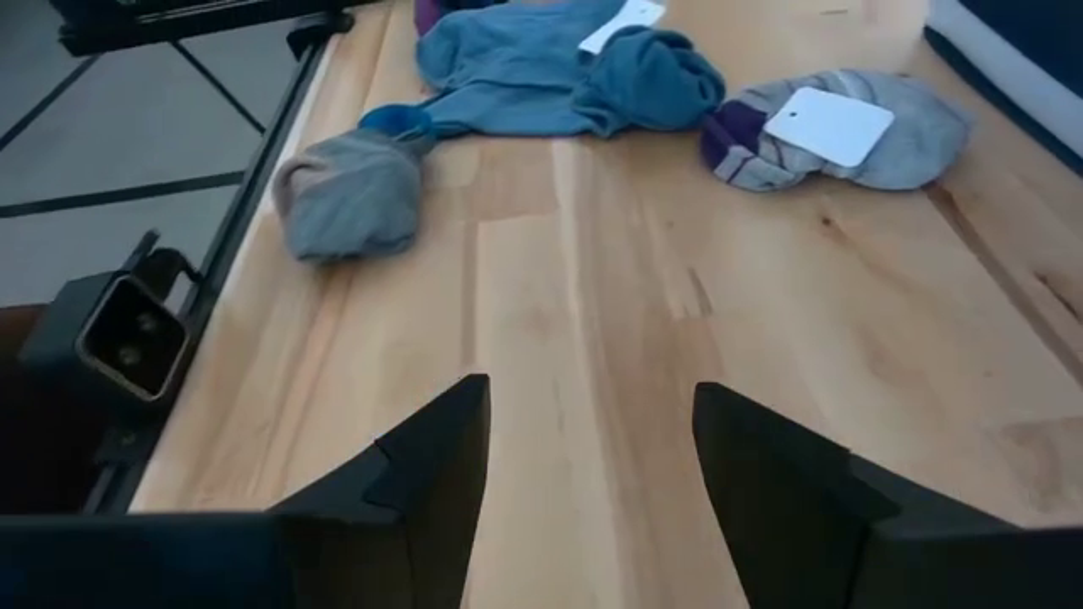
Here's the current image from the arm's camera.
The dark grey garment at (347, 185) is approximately 7.5 cm in width.
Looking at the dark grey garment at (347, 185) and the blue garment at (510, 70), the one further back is the blue garment.
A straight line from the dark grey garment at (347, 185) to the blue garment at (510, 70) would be 15.4 cm long.
